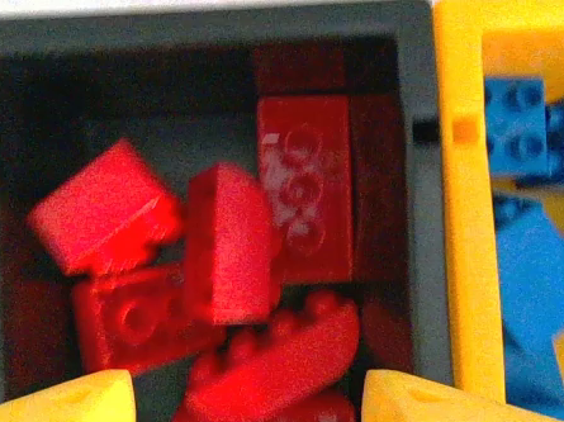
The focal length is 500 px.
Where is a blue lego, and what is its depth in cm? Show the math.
Location: (512, 99)
Endpoints: (513, 78), (518, 175)
Size in the image = sqrt((518 - 513)^2 + (175 - 78)^2) = 97 px
True size ≈ 3.2 cm
Depth = focal length * true size / size in the image = 500 * 3.2 / 97 = 16.5 cm
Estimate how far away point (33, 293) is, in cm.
13.9
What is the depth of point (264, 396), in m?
0.164
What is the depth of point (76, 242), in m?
0.140
